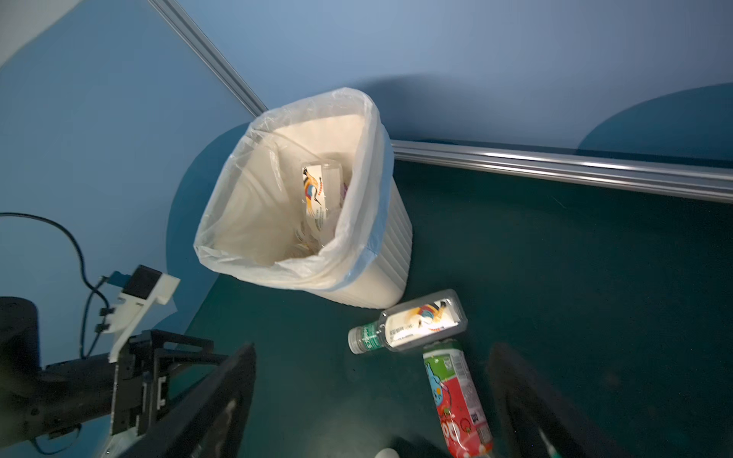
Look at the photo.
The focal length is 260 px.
- how far is the white bag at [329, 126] in front of gripper along the direction its pointing
Give it in inches. Just the number.
= 13.6
- How far left/right must the TCP travel to sit in line with the white bag, in inches? Just the number. Positive means right.
= -2.3
- Determine, in the wrist camera frame, whether the TCP must shift up or down to point straight at the white bag.
= up
